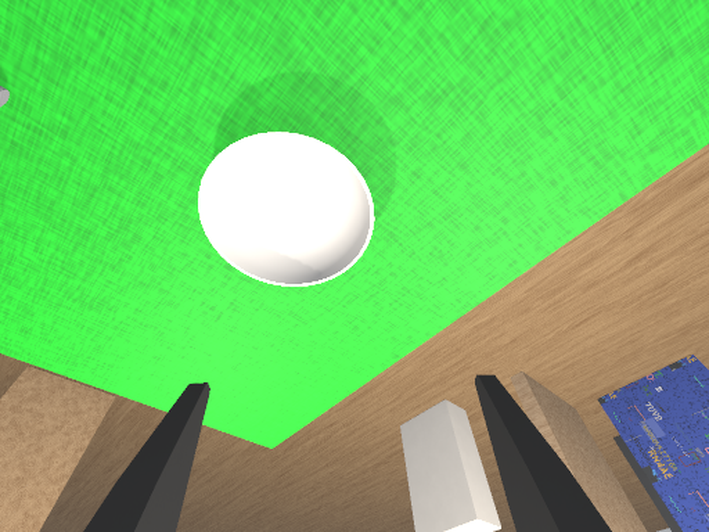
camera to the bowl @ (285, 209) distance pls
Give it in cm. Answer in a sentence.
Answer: The depth of the bowl @ (285, 209) is 30.8 centimeters.
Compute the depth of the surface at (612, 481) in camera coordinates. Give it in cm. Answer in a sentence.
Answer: The range from the camera to the surface at (612, 481) is 154.8 centimeters.
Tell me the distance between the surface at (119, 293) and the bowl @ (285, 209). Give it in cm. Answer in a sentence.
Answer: Between the surface at (119, 293) and the bowl @ (285, 209), the distance is 20.4 centimeters.
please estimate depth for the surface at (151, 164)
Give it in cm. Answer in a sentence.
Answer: Relative to the camera, the surface at (151, 164) sits at a depth of 28.4 centimeters.
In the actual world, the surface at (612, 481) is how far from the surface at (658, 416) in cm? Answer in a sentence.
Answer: The vector from the surface at (612, 481) to the surface at (658, 416) has a length of 36.8 centimeters.
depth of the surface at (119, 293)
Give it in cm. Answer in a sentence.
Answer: The surface at (119, 293) is at a depth of 36.3 centimeters.
